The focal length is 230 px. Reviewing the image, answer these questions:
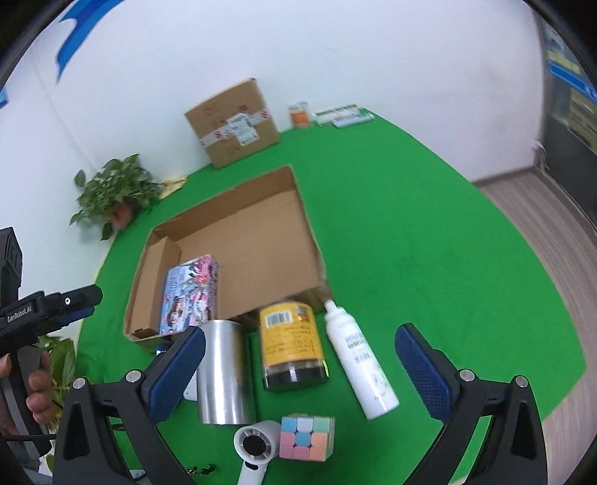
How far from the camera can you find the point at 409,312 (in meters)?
0.285

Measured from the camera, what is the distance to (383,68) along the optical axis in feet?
2.582
